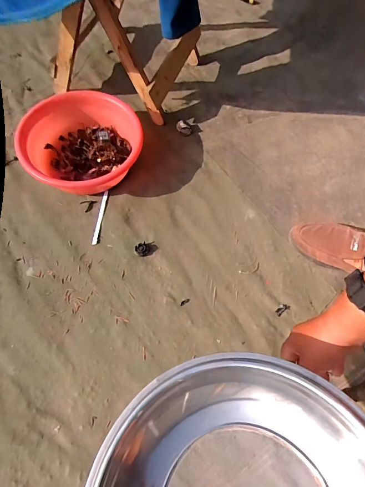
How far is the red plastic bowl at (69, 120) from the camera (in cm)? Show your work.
Edge pixels: (14, 142), (143, 142)
Real size ~ 28.6 cm
Apparent size = 143 - 14 = 129 px
Focal length ~ 310 px
Depth = focal length * real size / apparent size = 310 * 28.6 / 129 = 68.7 cm
